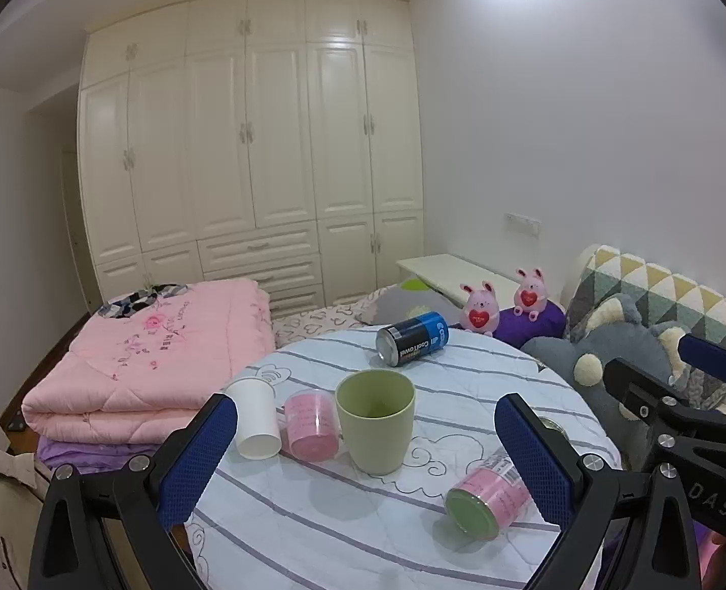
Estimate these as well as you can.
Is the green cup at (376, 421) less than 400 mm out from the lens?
yes
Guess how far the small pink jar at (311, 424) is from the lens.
The small pink jar at (311, 424) sits about 312 mm away.
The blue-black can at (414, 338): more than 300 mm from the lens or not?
yes
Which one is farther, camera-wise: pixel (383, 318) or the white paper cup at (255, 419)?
It would be pixel (383, 318).
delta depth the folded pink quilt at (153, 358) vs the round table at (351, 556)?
The folded pink quilt at (153, 358) is farther by 596 mm.
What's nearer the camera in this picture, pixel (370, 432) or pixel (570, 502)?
pixel (570, 502)
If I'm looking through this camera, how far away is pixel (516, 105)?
1164 mm, roughly.
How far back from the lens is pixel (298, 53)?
That's 1558 mm.
